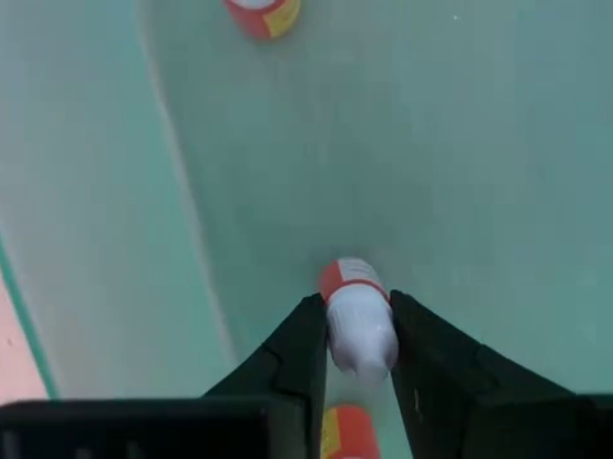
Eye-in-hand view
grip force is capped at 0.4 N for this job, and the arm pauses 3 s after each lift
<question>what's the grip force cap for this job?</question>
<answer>the grip force is capped at 0.4 N.</answer>
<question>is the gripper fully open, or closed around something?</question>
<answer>closed around something</answer>
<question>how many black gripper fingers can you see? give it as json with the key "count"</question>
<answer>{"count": 2}</answer>
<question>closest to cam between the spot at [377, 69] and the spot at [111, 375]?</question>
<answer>The spot at [377, 69]</answer>
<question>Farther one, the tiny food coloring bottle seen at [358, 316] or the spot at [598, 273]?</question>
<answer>The spot at [598, 273]</answer>
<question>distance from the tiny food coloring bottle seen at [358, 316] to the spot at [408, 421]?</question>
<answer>2.4 cm</answer>
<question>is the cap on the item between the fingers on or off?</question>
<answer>it's on</answer>
